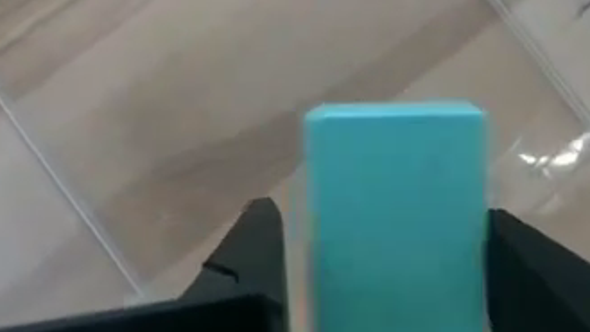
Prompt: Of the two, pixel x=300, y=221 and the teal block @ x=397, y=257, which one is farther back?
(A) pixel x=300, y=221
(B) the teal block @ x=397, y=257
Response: (A) pixel x=300, y=221

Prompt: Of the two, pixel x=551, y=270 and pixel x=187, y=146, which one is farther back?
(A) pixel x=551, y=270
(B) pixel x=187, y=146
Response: (B) pixel x=187, y=146

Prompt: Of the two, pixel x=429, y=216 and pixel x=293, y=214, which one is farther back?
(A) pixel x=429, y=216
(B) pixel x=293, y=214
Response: (B) pixel x=293, y=214

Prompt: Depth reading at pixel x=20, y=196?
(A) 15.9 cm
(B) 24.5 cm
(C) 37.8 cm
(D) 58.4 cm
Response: (A) 15.9 cm

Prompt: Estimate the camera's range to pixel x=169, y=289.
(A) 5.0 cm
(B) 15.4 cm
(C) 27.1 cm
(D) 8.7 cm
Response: (B) 15.4 cm

